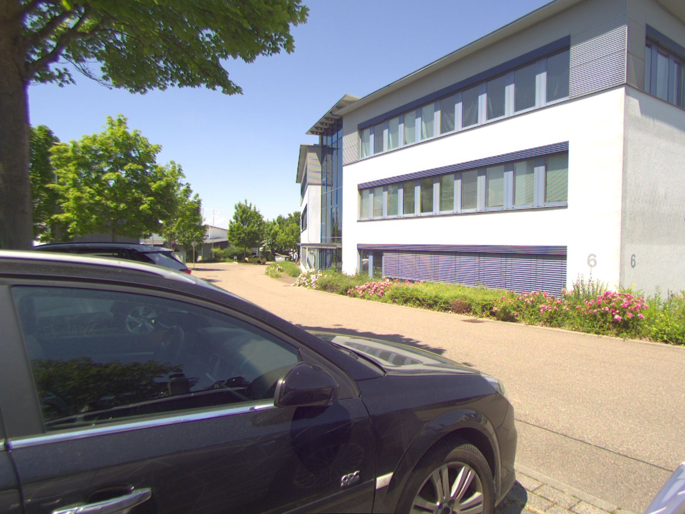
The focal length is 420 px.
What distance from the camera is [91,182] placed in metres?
22.4

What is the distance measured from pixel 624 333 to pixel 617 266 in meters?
4.32

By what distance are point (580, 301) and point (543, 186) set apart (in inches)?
216

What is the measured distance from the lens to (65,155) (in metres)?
22.6

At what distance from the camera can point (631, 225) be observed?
39.4 feet

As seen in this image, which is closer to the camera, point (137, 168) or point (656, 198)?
point (656, 198)

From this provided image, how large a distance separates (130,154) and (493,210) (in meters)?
19.1

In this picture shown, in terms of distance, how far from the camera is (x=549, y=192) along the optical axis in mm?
13920

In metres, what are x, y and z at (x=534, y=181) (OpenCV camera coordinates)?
(6.67, -2.51, 14.50)

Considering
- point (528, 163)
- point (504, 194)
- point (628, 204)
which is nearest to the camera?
point (628, 204)

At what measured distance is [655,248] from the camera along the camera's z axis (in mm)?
12859

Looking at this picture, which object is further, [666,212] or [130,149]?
[130,149]

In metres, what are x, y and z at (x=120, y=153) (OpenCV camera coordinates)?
(-11.72, -5.26, 22.81)

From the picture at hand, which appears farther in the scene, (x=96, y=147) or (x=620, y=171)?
(x=96, y=147)

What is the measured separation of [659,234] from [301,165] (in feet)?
109

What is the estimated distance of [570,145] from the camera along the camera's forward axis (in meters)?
13.1

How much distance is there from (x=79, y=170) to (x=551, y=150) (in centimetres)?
2396

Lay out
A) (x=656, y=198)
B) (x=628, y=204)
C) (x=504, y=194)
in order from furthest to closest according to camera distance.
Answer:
1. (x=504, y=194)
2. (x=656, y=198)
3. (x=628, y=204)

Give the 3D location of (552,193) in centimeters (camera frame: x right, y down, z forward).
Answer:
(700, -203, 1388)

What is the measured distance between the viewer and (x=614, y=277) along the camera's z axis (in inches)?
475

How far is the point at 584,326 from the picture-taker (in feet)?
30.0

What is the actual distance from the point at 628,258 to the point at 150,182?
2193cm

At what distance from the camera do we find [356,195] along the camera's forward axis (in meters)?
23.7
